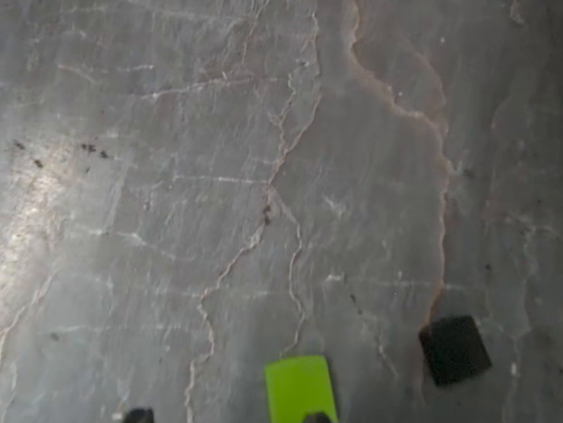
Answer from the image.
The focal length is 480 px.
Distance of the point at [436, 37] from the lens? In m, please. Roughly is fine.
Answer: It's 0.17 m away.
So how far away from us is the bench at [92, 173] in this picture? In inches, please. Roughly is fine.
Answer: 6 in or so.
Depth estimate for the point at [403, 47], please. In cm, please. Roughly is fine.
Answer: Roughly 17 cm from the viewpoint.
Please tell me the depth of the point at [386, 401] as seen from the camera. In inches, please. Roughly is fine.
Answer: The point at [386, 401] sits about 6 in away.
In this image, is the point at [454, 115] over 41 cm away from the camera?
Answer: no
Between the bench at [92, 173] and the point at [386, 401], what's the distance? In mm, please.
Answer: They're about 109 mm apart.
